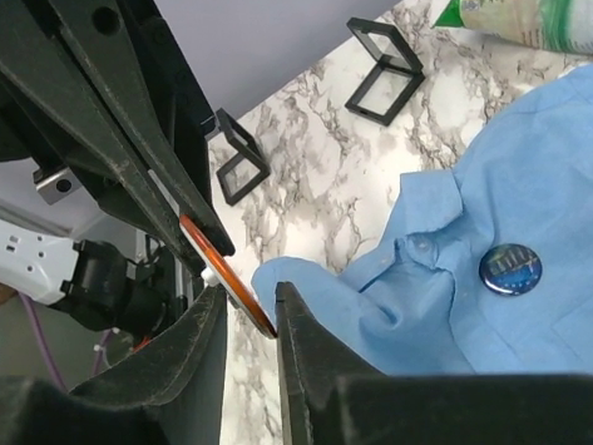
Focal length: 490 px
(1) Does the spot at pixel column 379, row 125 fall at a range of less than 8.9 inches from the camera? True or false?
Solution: False.
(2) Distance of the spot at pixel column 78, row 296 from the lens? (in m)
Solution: ~0.508 metres.
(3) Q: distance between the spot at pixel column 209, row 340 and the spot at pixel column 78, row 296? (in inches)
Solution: ~17.9 inches.
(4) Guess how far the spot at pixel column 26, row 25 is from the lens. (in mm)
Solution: ~142 millimetres.
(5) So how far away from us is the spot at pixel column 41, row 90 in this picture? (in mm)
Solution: ~144 millimetres.
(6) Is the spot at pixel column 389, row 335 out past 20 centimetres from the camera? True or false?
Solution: True.
